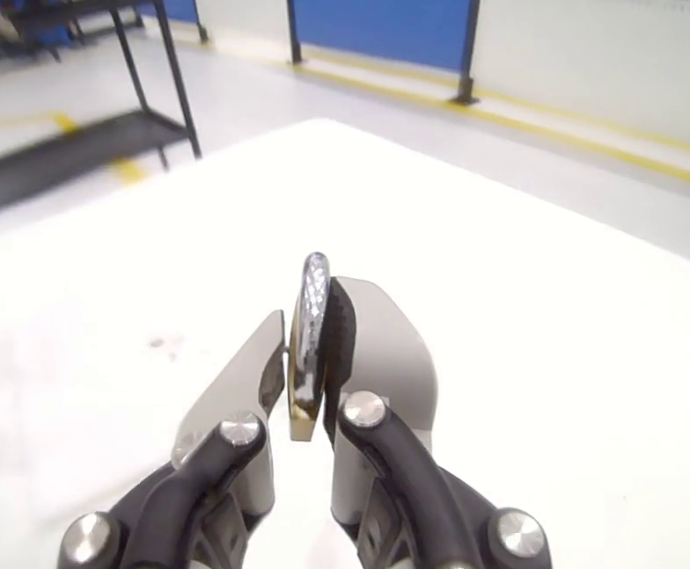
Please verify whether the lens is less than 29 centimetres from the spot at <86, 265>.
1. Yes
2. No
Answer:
2
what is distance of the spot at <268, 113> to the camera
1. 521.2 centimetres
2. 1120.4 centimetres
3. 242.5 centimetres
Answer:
3
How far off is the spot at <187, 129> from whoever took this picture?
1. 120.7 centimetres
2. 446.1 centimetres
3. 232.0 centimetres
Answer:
1
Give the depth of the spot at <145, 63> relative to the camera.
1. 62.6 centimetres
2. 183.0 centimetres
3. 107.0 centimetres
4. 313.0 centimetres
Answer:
4
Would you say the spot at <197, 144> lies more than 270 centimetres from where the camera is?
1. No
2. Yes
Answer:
1
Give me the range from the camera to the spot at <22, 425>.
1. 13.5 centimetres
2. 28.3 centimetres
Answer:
2
